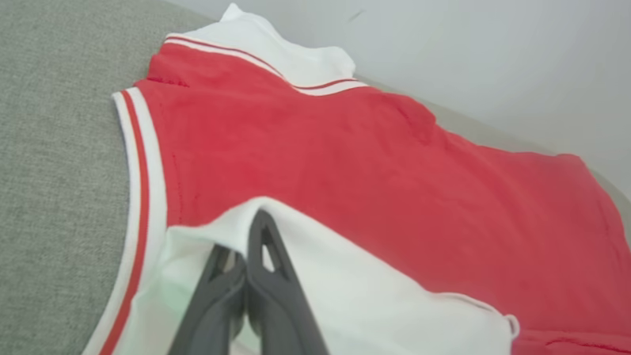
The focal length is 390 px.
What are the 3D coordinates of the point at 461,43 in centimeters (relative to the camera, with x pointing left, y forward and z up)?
(-19.2, 57.4, 17.8)

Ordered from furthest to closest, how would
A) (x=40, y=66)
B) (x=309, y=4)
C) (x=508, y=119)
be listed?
(x=508, y=119) > (x=309, y=4) > (x=40, y=66)

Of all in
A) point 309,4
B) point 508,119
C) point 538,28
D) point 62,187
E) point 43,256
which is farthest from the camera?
point 508,119

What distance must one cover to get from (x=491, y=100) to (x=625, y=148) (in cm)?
35.5

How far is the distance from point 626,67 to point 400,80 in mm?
357

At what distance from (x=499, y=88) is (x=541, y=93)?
7.9 centimetres

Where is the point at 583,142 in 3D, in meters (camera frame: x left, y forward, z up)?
(-0.474, 0.782, 0.060)

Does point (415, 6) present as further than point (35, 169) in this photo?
Yes

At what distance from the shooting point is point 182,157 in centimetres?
18.9

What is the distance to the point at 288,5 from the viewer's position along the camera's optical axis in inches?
18.75

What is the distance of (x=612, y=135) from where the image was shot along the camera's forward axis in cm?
78.6

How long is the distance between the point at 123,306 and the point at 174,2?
1.335ft

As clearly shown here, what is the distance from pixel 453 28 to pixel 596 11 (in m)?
0.195

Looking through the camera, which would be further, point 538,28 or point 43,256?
point 538,28

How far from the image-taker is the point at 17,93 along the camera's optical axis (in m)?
0.160

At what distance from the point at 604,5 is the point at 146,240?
2.183 ft

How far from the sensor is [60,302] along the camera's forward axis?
0.117 m

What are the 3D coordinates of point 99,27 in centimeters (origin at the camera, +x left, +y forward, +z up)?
(13.6, 23.1, 9.7)

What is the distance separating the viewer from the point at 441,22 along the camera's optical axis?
0.544 m

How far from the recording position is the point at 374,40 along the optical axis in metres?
0.539

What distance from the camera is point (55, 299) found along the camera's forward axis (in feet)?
0.383

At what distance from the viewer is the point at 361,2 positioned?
498 mm

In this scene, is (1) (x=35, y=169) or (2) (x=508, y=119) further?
(2) (x=508, y=119)
